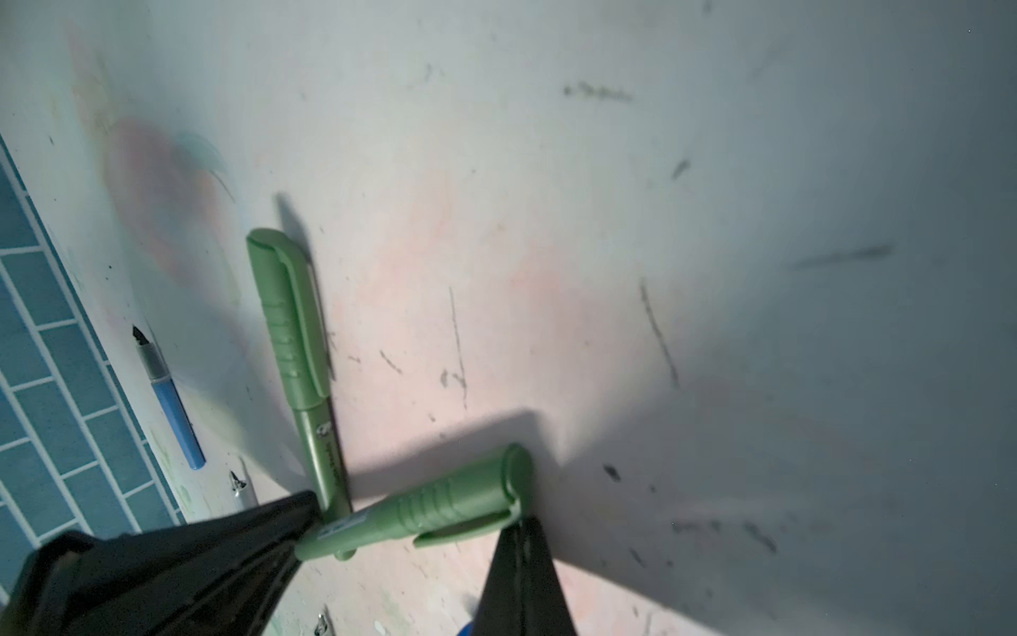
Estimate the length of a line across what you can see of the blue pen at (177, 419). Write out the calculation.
Actual span ≈ 11.9 cm
Edge pixels: (140, 330), (198, 469)
Span in the image = sqrt((198 - 140)^2 + (469 - 330)^2) = 151 px
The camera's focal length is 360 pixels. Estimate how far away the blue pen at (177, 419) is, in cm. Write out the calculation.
Depth = focal length * actual span / span in the image = 360 * 11.9 / 151 = 28.4 cm
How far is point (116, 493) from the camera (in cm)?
53.7
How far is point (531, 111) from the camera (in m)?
0.062
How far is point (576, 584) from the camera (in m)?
0.093
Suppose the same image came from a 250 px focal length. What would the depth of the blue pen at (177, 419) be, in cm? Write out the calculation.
Depth = focal length * actual span / span in the image = 250 * 11.9 / 151 = 19.7 cm
